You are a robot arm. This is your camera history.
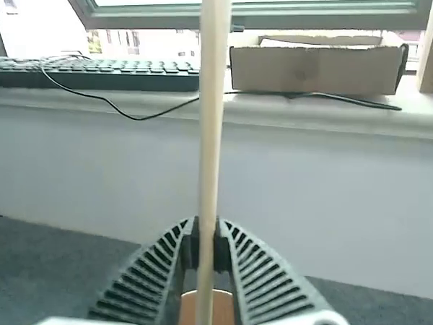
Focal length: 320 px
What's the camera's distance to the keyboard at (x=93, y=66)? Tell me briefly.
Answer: I'd say 45.6 centimetres.
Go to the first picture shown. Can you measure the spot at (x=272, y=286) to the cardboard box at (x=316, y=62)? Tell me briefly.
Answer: Estimated: 29.8 centimetres.
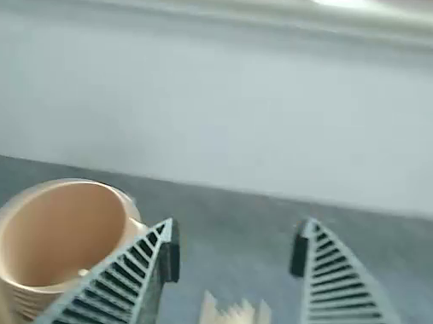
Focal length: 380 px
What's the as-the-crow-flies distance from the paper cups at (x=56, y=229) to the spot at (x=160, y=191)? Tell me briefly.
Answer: 23.8 centimetres
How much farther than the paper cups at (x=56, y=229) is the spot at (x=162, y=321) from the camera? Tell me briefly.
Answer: Looks like 10.0 centimetres.
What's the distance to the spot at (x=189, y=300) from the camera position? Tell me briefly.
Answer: The depth is 38.3 centimetres.
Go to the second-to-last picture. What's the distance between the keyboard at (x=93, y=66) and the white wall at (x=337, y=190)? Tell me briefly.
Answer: They're about 36.6 centimetres apart.
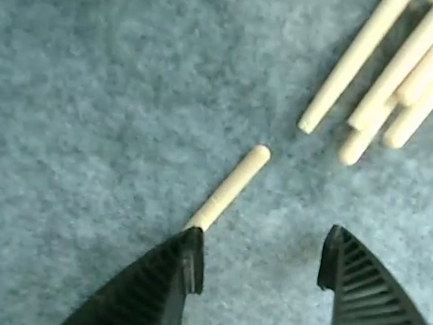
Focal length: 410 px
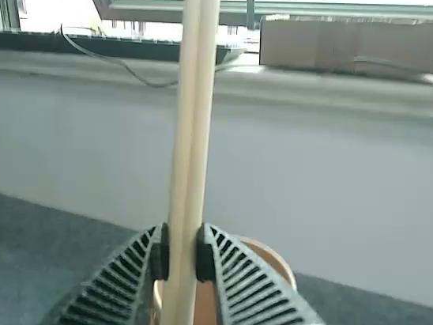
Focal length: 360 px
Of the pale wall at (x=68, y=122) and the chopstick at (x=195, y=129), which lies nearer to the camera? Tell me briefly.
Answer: The chopstick is closer to the camera.
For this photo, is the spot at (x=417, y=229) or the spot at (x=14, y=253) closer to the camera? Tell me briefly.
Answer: That's the spot at (x=417, y=229).
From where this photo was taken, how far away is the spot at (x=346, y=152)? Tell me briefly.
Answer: I'd say 39.6 centimetres.
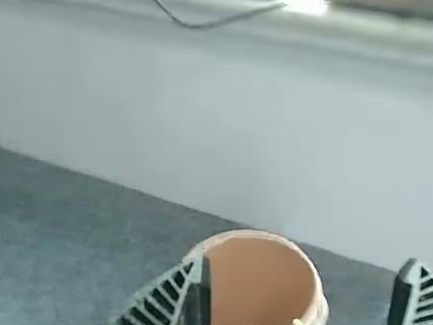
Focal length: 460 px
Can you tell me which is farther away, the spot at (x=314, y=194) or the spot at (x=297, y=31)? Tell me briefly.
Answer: I think the spot at (x=314, y=194).
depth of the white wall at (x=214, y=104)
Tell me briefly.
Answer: About 50.8 centimetres.
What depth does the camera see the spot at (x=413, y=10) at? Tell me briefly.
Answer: Somewhere near 36.5 centimetres.
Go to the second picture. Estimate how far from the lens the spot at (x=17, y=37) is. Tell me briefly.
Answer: Around 43.7 centimetres.
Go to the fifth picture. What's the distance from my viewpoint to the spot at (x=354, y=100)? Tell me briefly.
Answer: Its depth is about 42.9 centimetres.
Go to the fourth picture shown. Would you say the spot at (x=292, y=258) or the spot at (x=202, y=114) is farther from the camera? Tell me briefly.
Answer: The spot at (x=292, y=258).
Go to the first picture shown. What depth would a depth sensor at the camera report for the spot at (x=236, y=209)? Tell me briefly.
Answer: Roughly 47.5 centimetres.
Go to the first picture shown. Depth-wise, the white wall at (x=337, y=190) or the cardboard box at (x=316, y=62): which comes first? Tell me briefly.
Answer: The cardboard box is closer to the camera.
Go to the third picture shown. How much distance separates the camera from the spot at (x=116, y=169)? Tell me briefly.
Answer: That's 12.3 centimetres.
